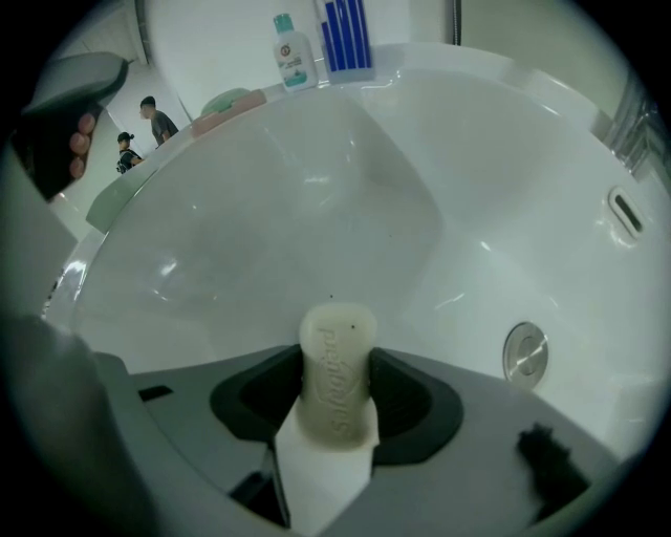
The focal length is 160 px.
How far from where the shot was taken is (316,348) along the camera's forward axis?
3.59 inches

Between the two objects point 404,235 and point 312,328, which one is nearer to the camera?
point 312,328

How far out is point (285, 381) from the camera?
75mm

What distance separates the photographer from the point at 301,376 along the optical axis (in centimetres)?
9.1

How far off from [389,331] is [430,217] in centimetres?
11.8

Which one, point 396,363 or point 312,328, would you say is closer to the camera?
point 396,363

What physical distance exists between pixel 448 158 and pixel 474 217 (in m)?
0.058

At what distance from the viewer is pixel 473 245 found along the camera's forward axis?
125mm

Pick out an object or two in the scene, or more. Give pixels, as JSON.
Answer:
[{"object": "sink basin", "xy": [314, 189]}]

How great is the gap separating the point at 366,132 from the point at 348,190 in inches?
2.61

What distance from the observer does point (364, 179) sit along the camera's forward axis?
6.59 inches

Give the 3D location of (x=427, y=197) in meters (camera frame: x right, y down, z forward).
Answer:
(0.090, -0.072, 0.139)

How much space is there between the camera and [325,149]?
0.141m

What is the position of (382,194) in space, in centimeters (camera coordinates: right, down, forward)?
(5.0, -8.4, 16.4)

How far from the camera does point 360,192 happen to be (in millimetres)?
169

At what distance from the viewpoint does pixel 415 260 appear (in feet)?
0.436

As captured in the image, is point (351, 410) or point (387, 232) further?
point (387, 232)
